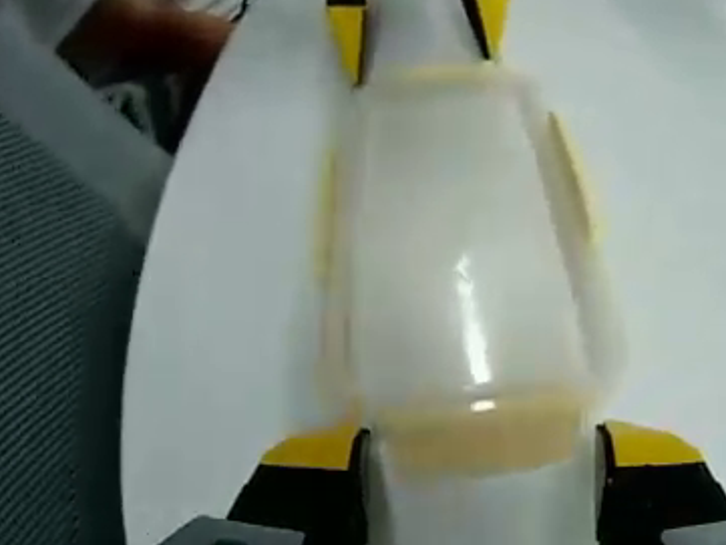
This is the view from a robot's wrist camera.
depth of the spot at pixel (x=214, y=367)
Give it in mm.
174mm
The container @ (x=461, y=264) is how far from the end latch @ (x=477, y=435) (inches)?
2.7in
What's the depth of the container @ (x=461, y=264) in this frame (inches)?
6.8in
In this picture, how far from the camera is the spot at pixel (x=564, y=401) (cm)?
13.8cm
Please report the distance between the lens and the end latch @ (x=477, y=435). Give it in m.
0.140m
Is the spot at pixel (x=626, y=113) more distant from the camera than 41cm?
no
